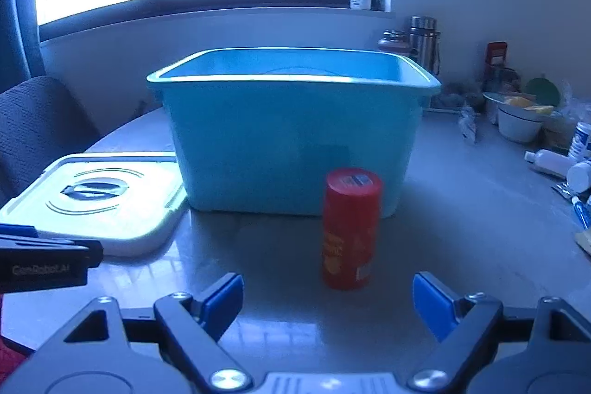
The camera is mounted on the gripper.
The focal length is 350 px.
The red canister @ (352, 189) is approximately 44 mm in width.
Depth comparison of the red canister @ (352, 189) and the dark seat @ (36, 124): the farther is the dark seat.
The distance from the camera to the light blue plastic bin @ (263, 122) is 331 mm.
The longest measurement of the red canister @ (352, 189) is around 111 mm.
